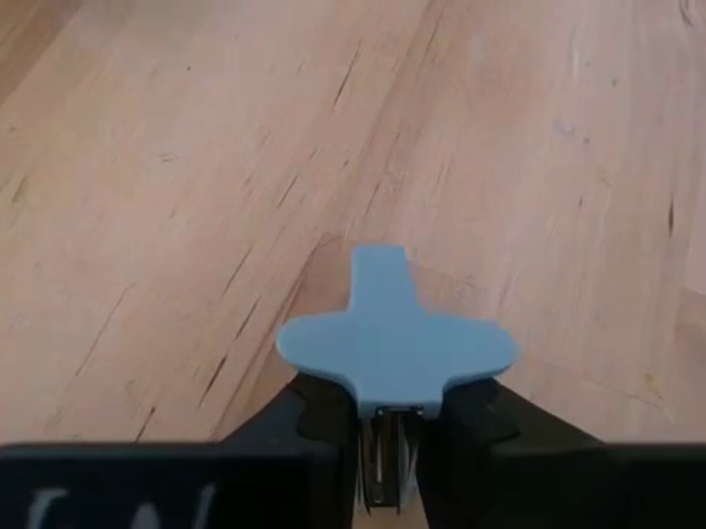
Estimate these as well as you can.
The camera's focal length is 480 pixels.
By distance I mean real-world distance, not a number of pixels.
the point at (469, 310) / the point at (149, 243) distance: 9 cm
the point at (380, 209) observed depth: 13 cm
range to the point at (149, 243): 13 cm
